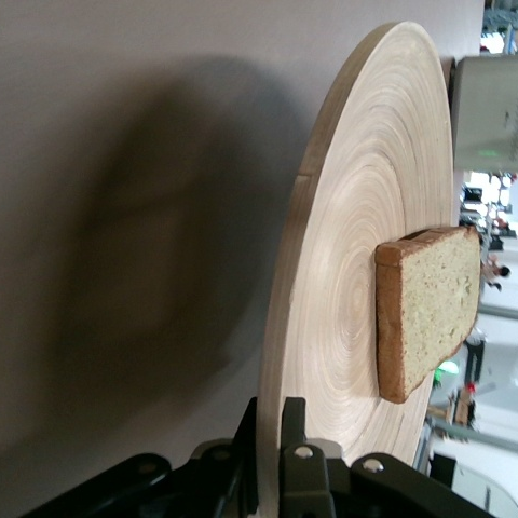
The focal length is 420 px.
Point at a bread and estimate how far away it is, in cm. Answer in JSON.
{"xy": [427, 308], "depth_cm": 30.4}
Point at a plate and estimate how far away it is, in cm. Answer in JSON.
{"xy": [353, 271], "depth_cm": 24.8}
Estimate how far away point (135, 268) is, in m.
0.170
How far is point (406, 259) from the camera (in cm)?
27.1
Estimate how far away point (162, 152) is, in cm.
17.6
